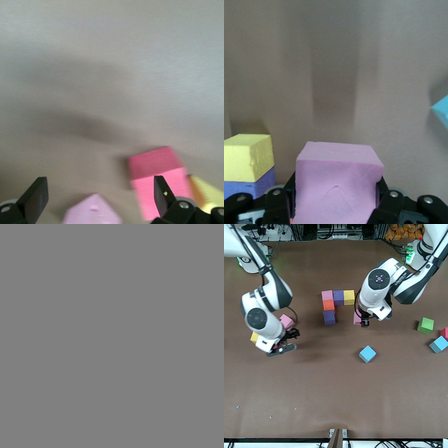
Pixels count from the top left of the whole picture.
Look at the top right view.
Question: Determine whether the pink block seen at (336, 182) is positioned at a distance of less than 49 millimeters from the camera. (Y/N)
Answer: N

Question: Is the point at (263, 119) more than 700 millimeters from where the picture was taken? (Y/N)
Answer: N

Question: Could you tell me how far apart the point at (419, 163) and the pink block seen at (336, 182) really are?
Answer: 219 millimeters

